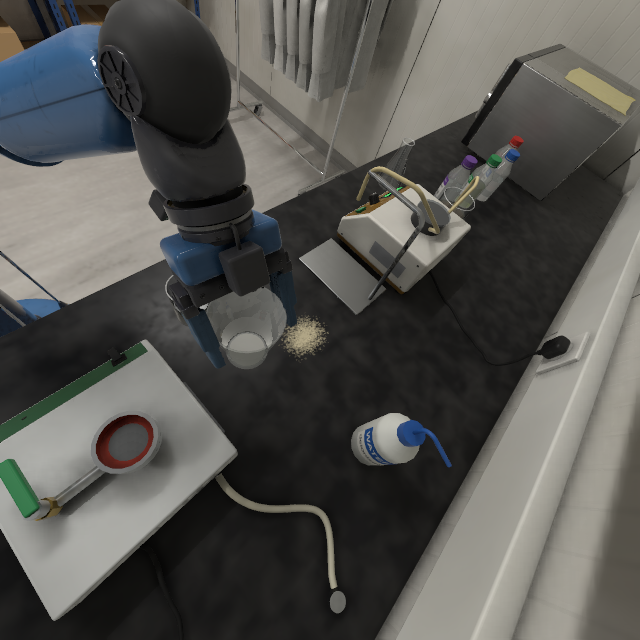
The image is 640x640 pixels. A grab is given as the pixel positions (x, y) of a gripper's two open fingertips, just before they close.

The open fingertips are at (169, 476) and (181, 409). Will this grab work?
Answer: No

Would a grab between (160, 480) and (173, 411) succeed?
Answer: No

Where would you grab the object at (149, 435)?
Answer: [[116, 480], [154, 410]]

